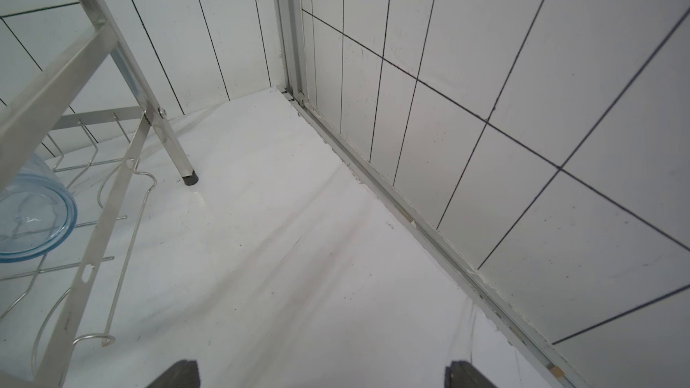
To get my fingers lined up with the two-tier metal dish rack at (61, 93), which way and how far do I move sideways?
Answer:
Left 14 centimeters.
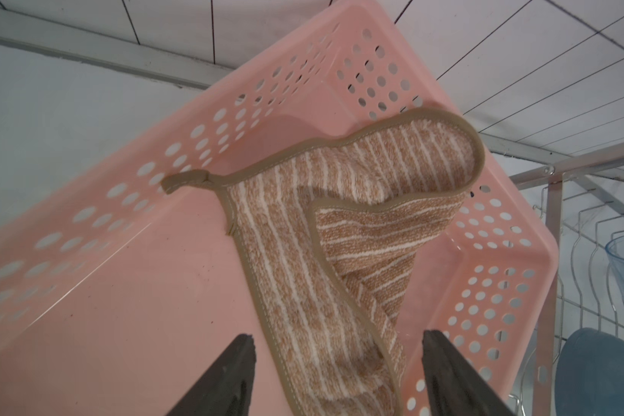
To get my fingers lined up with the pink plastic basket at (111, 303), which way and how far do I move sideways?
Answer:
Left 13 centimeters.
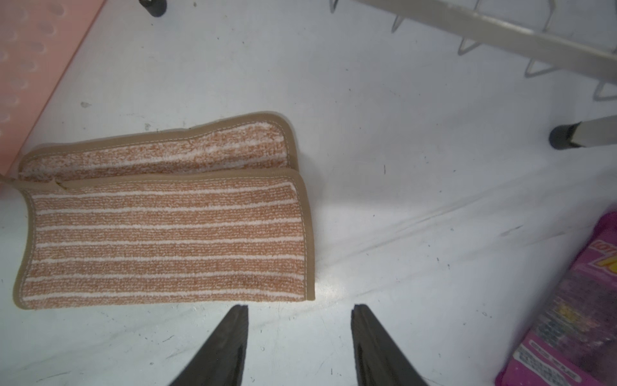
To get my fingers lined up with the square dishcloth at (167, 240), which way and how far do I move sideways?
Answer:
Left 12 centimeters.
